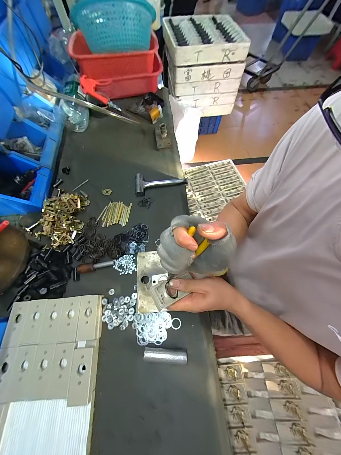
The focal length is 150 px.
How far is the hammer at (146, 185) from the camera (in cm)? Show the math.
Opposite edges: (134, 183), (187, 183)
Physical size across the view ≈ 17.9 cm
Size in the image = 187 - 134 = 53 px
Depth = focal length × physical size / size in the image = 150 × 17.9 / 53 = 50.7 cm
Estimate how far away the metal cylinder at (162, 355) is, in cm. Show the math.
Opposite edges: (143, 354), (187, 357)
Physical size across the view ≈ 9.7 cm
Size in the image = √((187 - 143)² + (357 - 354)²) = 44 px
Depth = focal length × physical size / size in the image = 150 × 9.7 / 44 = 33.1 cm
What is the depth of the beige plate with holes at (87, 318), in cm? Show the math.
Opposite edges: (92, 295), (88, 340)
Physical size across the view ≈ 11.0 cm
Size in the image = √((92 - 88)² + (340 - 295)²) = 45 px
Depth = focal length × physical size / size in the image = 150 × 11.0 / 45 = 36.7 cm
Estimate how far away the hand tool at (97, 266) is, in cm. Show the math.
Opposite edges: (76, 270), (114, 262)
Physical size across the view ≈ 10.5 cm
Size in the image = √((114 - 76)² + (270 - 262)²) = 39 px
Depth = focal length × physical size / size in the image = 150 × 10.5 / 39 = 40.4 cm
